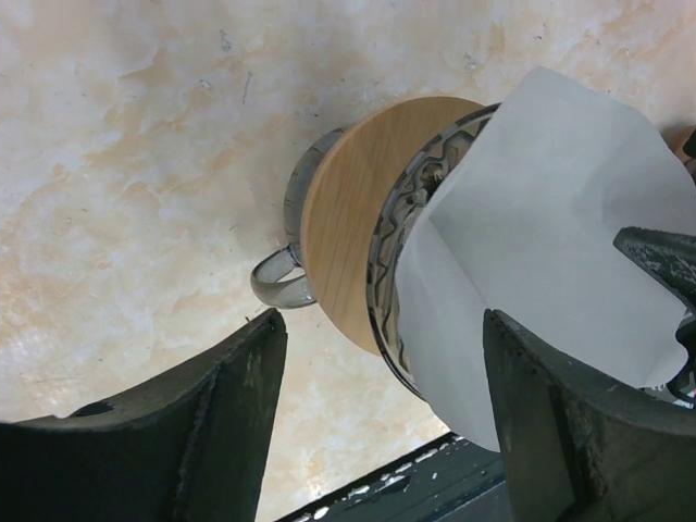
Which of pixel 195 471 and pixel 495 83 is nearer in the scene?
pixel 195 471

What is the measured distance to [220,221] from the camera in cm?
28.3

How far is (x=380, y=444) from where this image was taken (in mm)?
356

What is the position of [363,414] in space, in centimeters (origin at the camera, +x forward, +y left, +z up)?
(34.5, -1.2, -11.3)

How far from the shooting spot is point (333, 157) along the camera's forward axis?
185 millimetres

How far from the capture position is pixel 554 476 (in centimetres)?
8.5

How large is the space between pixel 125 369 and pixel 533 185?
254mm

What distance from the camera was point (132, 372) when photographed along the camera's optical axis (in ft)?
0.946

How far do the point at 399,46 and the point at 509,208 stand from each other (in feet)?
0.614

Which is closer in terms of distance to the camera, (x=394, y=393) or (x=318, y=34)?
(x=318, y=34)

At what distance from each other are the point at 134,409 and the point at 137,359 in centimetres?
23.4

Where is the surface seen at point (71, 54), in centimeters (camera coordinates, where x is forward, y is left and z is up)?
(24.2, 13.7, 10.2)

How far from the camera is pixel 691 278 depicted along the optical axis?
0.130 metres

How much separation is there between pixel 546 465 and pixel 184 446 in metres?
0.067

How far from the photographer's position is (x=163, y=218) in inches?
10.76

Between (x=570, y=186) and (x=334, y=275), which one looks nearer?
(x=570, y=186)

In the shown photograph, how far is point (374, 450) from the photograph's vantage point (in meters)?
0.356

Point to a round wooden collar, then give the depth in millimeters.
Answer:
[350,234], 195 millimeters
